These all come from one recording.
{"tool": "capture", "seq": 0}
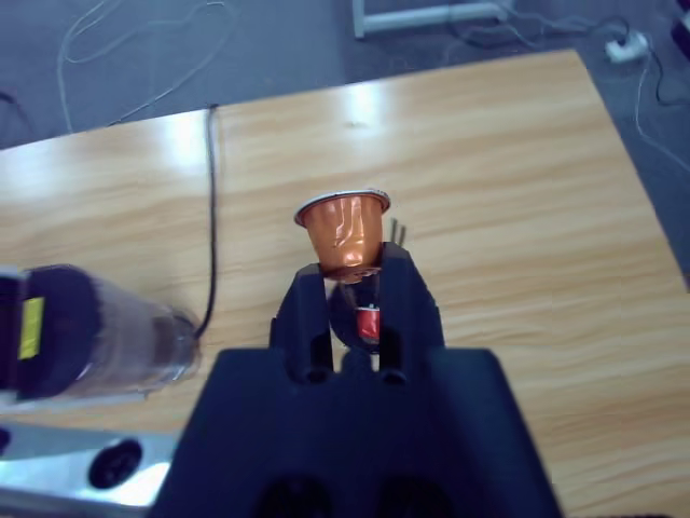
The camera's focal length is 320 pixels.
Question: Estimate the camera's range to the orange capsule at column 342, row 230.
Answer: 114 millimeters.

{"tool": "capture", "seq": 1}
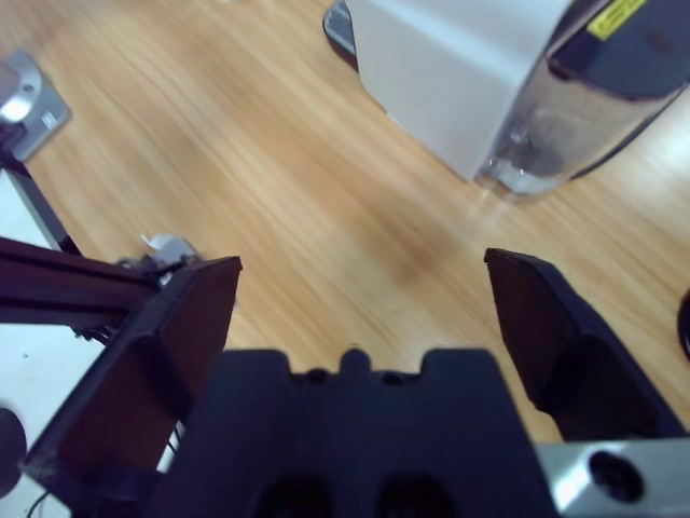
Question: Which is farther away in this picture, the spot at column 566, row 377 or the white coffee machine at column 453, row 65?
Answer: The white coffee machine at column 453, row 65.

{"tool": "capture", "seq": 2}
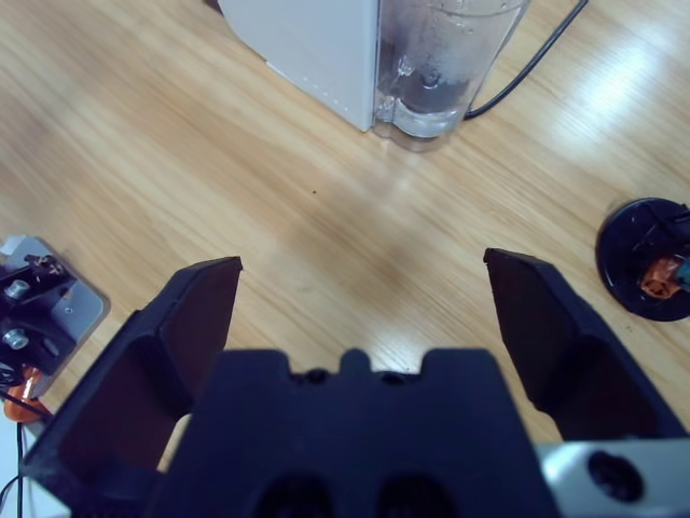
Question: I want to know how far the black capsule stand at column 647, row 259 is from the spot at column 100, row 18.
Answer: 584 millimeters.

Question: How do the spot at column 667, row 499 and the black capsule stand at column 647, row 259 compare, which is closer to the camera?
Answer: The spot at column 667, row 499.

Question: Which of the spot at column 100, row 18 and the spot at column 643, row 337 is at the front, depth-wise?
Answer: The spot at column 643, row 337.

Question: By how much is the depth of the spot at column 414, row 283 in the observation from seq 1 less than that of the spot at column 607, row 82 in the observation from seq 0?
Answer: 1081 millimeters.

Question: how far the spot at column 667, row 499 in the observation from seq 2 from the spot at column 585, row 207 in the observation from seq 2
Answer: 318 millimeters.

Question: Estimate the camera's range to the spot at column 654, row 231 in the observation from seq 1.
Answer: 313 millimeters.

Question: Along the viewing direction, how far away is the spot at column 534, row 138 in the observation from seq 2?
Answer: 302 millimeters.

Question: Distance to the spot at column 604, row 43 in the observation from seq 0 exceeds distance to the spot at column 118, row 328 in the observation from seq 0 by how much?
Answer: 1227 millimeters.

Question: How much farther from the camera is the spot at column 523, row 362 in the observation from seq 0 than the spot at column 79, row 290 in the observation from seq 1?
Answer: 143 millimeters.

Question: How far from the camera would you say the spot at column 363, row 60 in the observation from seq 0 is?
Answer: 1497 millimeters.

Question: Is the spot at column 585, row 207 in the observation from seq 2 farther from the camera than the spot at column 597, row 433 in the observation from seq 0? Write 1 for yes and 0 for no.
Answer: 0

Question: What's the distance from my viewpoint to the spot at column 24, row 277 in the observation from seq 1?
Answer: 191 millimeters.

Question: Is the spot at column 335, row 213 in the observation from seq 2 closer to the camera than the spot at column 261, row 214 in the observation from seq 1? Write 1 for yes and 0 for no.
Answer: 1

